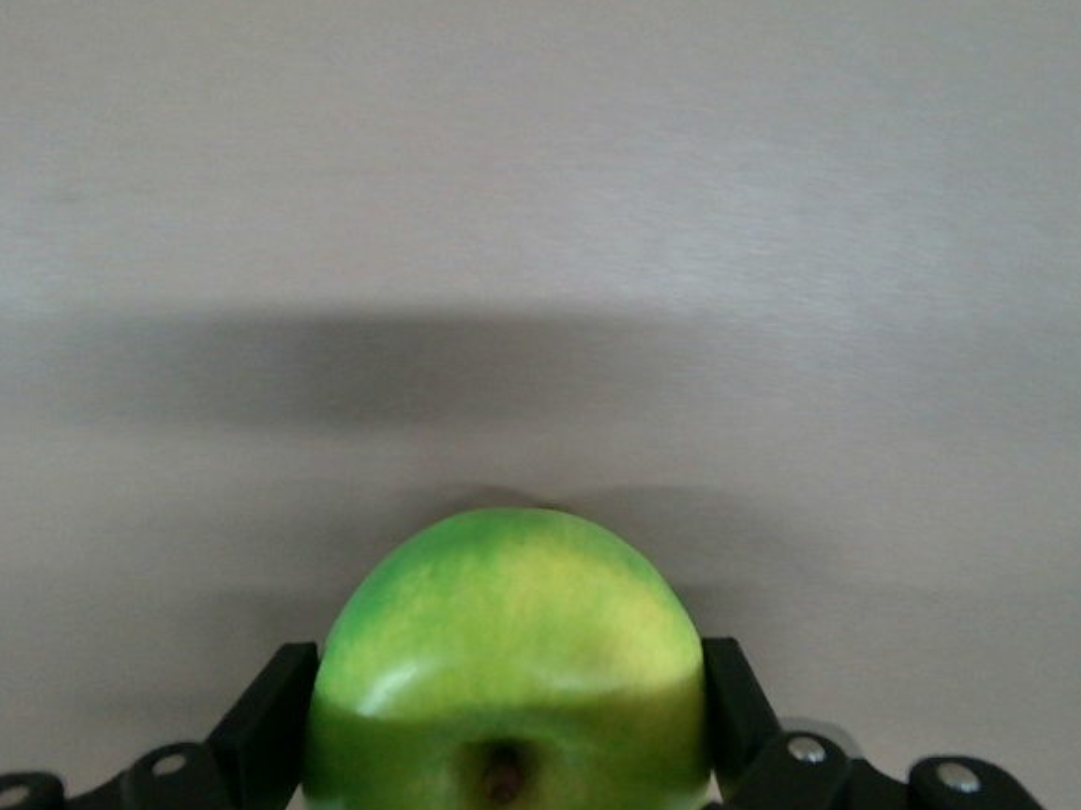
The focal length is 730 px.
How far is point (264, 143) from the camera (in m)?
0.174
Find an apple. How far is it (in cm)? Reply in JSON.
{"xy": [509, 689], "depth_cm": 12.2}
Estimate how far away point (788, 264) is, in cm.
17.3
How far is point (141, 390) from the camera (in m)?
0.183
